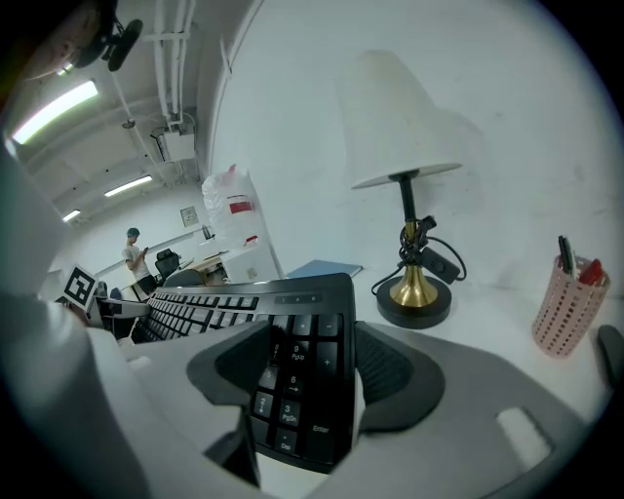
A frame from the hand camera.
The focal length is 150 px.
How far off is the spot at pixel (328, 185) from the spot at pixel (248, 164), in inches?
They're about 26.1in apart.

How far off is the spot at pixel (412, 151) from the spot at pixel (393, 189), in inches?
They're about 7.1in apart.

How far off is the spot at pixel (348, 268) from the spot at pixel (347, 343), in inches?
They're about 13.3in apart.

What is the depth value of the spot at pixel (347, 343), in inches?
Somewhere near 3.7in.

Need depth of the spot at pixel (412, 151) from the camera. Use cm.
Roughly 11.3cm.

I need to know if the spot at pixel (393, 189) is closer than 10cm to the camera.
No

